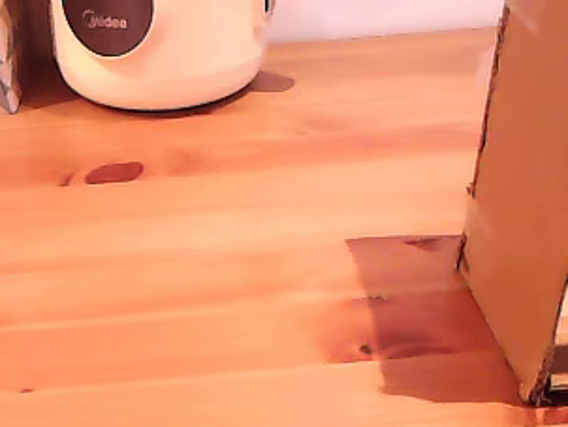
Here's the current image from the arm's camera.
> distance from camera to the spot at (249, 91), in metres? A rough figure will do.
around 0.62 metres
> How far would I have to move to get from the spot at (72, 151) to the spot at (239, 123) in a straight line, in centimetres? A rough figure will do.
around 11 centimetres
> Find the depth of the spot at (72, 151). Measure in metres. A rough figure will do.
around 0.53 metres
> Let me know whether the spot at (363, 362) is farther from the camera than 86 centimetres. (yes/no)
no
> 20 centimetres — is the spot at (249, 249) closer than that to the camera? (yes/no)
no
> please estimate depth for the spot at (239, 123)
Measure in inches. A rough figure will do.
around 22 inches
